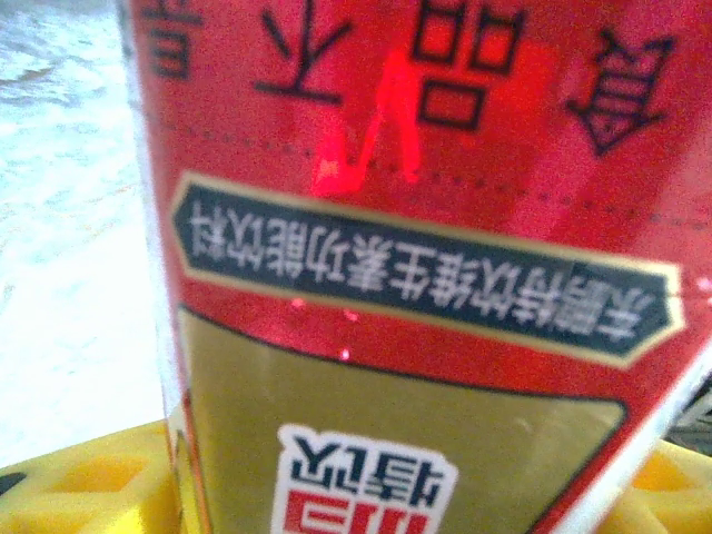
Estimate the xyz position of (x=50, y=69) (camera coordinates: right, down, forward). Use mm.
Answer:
(-172, -110, 239)

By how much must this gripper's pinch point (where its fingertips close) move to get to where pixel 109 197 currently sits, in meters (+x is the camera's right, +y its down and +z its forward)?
(-0.145, -0.075, 0.153)

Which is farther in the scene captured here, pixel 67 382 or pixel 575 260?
pixel 67 382

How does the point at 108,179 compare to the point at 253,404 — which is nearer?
the point at 253,404

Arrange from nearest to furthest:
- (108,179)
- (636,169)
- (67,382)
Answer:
(636,169) → (67,382) → (108,179)

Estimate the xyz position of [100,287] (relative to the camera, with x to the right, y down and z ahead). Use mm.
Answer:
(-140, 11, 233)

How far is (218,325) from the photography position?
0.055m

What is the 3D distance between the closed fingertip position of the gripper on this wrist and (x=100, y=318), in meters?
0.195

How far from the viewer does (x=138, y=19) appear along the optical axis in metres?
0.048

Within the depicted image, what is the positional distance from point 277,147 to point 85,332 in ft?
0.732

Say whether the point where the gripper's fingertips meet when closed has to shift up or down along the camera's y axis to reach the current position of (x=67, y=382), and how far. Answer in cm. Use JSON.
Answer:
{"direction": "down", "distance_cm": 2.1}

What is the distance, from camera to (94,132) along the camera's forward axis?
0.248 m

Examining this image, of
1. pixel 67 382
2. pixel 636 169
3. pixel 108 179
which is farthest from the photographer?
pixel 108 179

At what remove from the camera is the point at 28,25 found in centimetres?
23.7

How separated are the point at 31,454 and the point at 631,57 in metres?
0.258

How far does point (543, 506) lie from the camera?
55 mm

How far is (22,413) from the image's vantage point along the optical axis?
0.650 feet

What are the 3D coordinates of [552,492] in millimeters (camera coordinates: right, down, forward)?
(24, 28, 54)

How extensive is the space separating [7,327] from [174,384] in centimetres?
19.8

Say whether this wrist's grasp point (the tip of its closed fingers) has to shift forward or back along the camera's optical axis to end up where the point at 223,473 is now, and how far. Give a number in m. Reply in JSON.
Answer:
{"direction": "back", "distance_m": 0.035}

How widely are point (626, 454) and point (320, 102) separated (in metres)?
0.057

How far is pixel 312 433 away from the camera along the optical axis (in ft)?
0.179

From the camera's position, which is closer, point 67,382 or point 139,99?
point 139,99

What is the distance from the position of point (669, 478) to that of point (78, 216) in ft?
0.874

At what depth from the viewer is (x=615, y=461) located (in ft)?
0.178

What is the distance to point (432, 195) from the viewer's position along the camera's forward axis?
0.160ft

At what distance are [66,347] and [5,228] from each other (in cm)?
6.4
